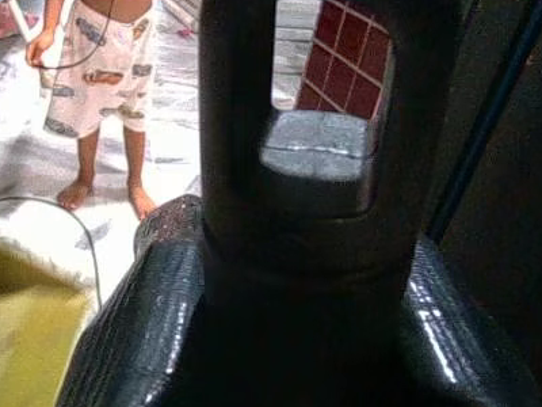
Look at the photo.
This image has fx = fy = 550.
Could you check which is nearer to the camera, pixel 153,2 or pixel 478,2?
pixel 478,2

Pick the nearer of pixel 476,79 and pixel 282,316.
pixel 282,316

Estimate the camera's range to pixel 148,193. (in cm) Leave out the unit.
152.3

